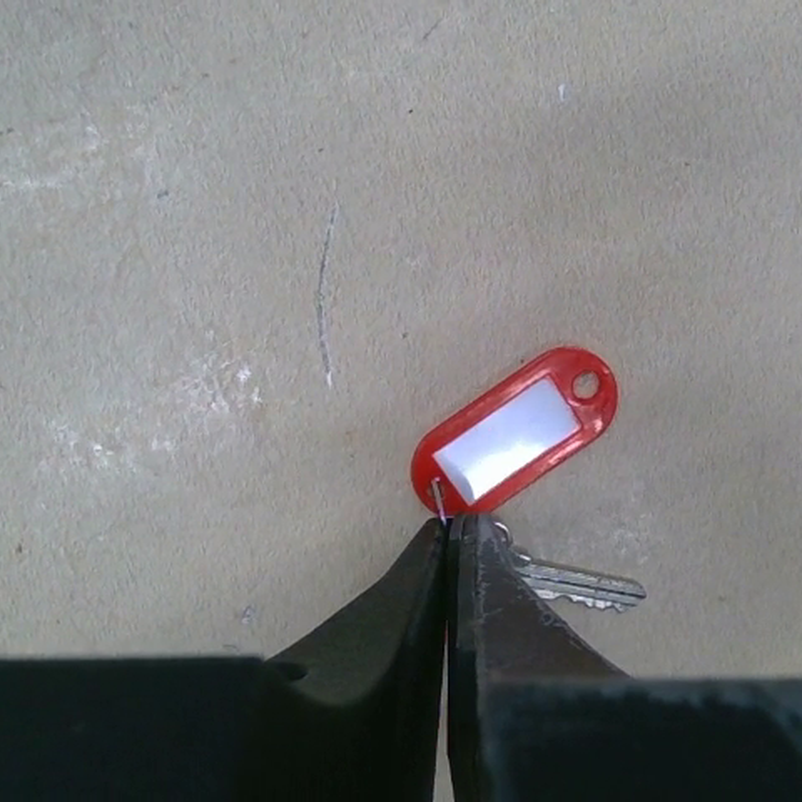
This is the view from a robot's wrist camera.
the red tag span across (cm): 2.1
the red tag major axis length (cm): 4.9
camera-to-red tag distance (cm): 15.5
